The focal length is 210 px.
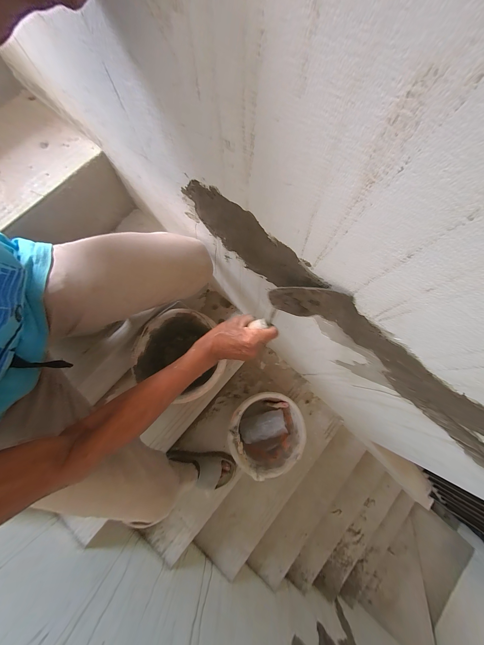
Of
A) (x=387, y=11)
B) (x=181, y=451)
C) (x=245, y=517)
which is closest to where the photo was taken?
(x=387, y=11)

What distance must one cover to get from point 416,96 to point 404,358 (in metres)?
0.28

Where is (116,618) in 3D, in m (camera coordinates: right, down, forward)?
(-0.349, 0.826, 0.587)

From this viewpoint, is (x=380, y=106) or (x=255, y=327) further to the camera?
(x=255, y=327)

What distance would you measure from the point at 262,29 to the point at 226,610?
4.750 ft

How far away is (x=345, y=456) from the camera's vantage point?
118.8cm

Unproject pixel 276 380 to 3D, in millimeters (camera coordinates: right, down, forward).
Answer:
(148, 246, 895)

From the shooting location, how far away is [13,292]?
24.7 centimetres

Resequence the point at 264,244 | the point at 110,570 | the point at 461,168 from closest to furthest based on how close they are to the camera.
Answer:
the point at 461,168 → the point at 264,244 → the point at 110,570

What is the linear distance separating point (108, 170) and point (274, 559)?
1.66 metres

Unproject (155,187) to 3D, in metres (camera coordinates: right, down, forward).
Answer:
(-0.179, -0.282, 0.438)

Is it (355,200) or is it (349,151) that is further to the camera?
(355,200)

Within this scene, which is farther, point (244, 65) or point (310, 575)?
point (310, 575)

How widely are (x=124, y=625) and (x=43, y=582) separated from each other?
0.28 meters

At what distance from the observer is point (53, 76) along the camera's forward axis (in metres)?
0.37

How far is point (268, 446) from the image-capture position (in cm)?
76.9

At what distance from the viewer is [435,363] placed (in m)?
0.25

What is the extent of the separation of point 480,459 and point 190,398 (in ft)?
1.90

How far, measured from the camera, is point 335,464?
1196mm

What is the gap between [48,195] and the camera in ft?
1.51

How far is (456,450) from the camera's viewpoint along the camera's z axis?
401mm

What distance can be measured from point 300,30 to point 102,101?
1.161 feet

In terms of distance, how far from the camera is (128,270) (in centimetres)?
38.1
